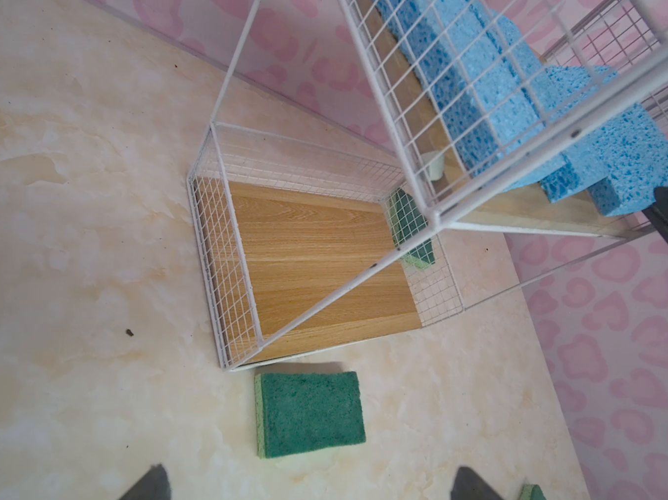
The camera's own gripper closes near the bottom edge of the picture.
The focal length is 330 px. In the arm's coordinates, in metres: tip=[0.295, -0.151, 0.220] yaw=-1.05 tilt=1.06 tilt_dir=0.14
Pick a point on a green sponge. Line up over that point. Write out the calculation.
Green sponge: pixel (308, 410)
Spot straight below the gripper: (156, 479)
Error right in the image ≈ 0.124 m
Error up in the image ≈ 0.055 m
Image right, in the arm's axes = (cos(yaw), sin(yaw)) = (cos(-1.05), sin(-1.05)) = (0.498, -0.867)
Image up, in the arm's axes = (-sin(yaw), cos(yaw)) = (0.867, 0.498)
Move = error right * image right + error up * image up = 0.124 * (0.498, -0.867) + 0.055 * (0.867, 0.498) = (0.109, -0.080) m
New position = tip + move = (0.295, -0.151) + (0.109, -0.080) = (0.404, -0.231) m
Length of the move = sqrt(0.109^2 + (-0.080)^2) = 0.135 m
Already lined up (within 0.02 m)? 0.135 >= 0.02, so no
